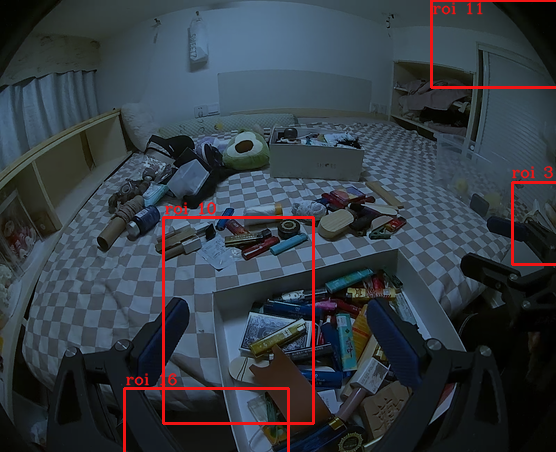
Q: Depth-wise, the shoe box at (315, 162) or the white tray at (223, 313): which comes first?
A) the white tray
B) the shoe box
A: A
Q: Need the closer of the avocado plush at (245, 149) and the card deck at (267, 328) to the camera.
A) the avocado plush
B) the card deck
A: B
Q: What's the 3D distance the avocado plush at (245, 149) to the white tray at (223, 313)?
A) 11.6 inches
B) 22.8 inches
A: B
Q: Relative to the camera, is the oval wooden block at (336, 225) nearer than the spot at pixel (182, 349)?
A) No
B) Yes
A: A
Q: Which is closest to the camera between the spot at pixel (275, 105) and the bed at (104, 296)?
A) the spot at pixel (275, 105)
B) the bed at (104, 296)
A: B
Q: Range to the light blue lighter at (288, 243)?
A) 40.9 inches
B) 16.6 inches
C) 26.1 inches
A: B
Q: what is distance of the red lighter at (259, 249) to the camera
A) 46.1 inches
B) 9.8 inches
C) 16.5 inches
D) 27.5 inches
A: C
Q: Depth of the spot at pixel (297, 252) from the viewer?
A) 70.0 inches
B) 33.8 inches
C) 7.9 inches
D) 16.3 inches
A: D
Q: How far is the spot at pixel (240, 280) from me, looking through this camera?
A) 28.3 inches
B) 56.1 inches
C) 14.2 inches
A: C
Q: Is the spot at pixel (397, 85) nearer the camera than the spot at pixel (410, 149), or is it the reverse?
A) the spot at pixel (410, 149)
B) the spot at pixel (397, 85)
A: A
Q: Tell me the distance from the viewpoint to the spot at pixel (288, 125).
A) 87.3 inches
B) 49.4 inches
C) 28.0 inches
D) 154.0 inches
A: B
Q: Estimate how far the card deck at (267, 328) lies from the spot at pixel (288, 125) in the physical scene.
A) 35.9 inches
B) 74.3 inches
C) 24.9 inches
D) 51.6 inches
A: D
